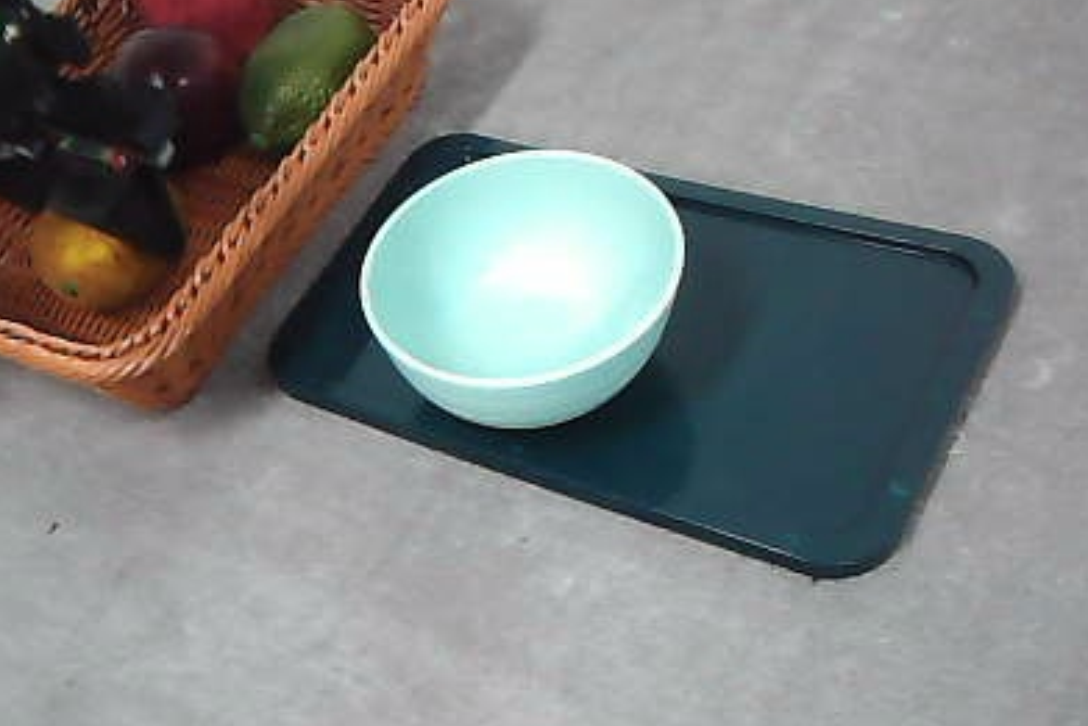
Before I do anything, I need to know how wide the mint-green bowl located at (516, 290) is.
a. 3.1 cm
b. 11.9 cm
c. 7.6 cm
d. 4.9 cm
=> b.
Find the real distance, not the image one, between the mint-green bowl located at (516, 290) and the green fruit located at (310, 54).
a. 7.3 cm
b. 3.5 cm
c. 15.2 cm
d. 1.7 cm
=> c.
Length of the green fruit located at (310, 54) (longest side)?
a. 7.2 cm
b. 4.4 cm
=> a.
